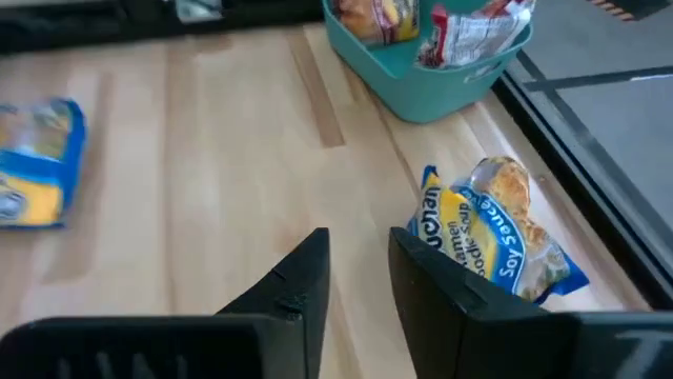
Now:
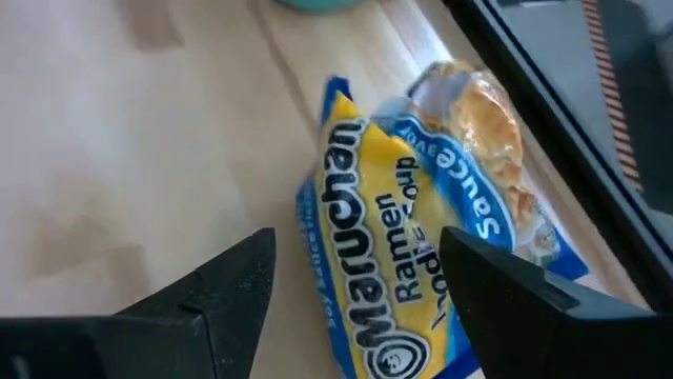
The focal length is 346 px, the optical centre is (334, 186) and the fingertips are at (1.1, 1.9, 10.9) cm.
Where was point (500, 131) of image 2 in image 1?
[517, 192]
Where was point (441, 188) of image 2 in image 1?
[482, 220]
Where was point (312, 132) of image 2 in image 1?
[416, 191]
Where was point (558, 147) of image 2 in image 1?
[583, 201]
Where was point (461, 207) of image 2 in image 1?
[493, 229]
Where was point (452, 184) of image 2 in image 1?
[488, 218]
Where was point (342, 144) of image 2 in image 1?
[431, 196]
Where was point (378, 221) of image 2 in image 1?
[447, 233]
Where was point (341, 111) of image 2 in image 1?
[431, 181]
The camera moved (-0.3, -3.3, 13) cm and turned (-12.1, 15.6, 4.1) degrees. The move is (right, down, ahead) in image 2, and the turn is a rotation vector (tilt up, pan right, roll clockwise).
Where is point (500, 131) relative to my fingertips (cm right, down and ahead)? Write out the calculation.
In image 1: (517, 192)
Lens distortion: small
With the camera's turn undone = (517, 192) rotated by (12.1, -15.6, -4.1) degrees = (409, 112)
Shift in x = 409 − 500 = -91 px
Pixels from centre = 409 − 334 = 75 px
Depth = (focal length × move right − pixels from centre × move ahead) / shift = (346 × (-0.3) − 75 × 13) / (-91) = (-103.8 − 975) / (-91) = -1078.8 / (-91) = 11.9 cm
Right of the camera = (x − centre x) × depth / focal length = (500 − 334) × 11.9 / 346 = 5.7 cm
Down from the camera = (y − centre y) × depth / focal length = (131 − 186) × 11.9 / 346 = -1.9 cm
Offset = (right, down, depth) − fingertips = (5.7, -1.9, 11.9) − (1.1, 1.9, 10.9) = (4.6, -3.8, 1.0) cm
Would closing now pinch that exact spot? no
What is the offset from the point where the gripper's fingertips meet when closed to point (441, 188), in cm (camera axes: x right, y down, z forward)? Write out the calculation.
In image 1: (482, 220)
Lens distortion: small
With the camera's turn undone = (482, 220) rotated by (12.1, -15.6, -4.1) degrees = (379, 140)
Shift in x = 379 − 441 = -62 px
Pixels from centre = 379 − 334 = 45 px
Depth = (focal length × move right − pixels from centre × move ahead) / shift = (346 × (-0.3) − 45 × 13) / (-62) = (-103.8 − 585) / (-62) = -688.8 / (-62) = 11.1 cm
Right of the camera = (x − centre x) × depth / focal length = (441 − 334) × 11.1 / 346 = 3.4 cm
Down from the camera = (y − centre y) × depth / focal length = (188 − 186) × 11.1 / 346 = 0.1 cm
Offset = (right, down, depth) − fingertips = (3.4, 0.1, 11.1) − (1.1, 1.9, 10.9) = (2.3, -1.8, 0.2) cm
Would closing now pinch that exact spot? maybe
